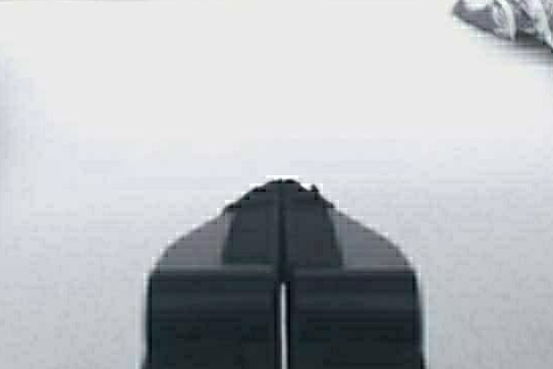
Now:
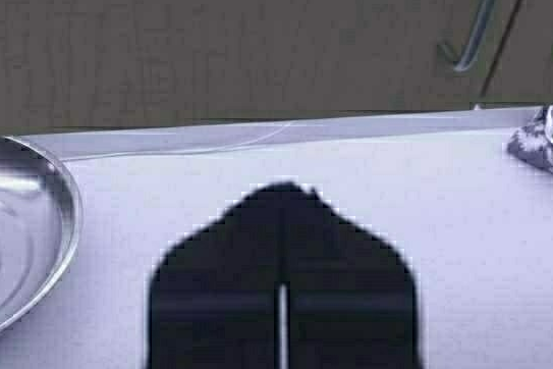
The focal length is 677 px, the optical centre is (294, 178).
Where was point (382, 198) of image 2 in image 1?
[324, 51]
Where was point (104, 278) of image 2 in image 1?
[22, 118]
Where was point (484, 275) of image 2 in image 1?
[427, 126]
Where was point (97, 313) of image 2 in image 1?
[15, 151]
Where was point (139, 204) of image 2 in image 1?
[61, 47]
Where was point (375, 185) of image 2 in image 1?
[316, 39]
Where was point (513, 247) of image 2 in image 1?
[457, 101]
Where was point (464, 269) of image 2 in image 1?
[408, 120]
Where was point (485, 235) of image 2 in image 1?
[428, 90]
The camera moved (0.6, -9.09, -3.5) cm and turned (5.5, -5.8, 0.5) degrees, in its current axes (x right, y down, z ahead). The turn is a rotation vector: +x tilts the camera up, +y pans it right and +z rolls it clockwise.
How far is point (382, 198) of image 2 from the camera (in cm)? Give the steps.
In image 1: (324, 51)
Lens distortion: small
Corrected for the turn = (324, 51) rotated by (-5.5, 5.8, -0.5) degrees = (392, 116)
Disparity in y = 116 - 198 = -82 px
Pixels from centre = 116 - 178 = -62 px
Depth = (focal length * move down - pixels from centre * move ahead) / disparity = (677 * (-9.09) - (-62) * (-3.5)) / (-82) = (-6153.93 - 217) / (-82) = -6370.93 / (-82) = 77.7 cm
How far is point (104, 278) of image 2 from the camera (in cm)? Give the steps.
In image 1: (22, 118)
Lens distortion: small
Corrected for the turn = (22, 118) rotated by (-5.5, 5.8, -0.5) degrees = (99, 186)
Disparity in y = 186 - 278 = -92 px
Pixels from centre = 186 - 178 = 8 px
Depth = (focal length * move down - pixels from centre * move ahead) / disparity = (677 * (-9.09) - 8 * (-3.5)) / (-92) = (-6153.93 - (-28)) / (-92) = -6125.93 / (-92) = 66.6 cm
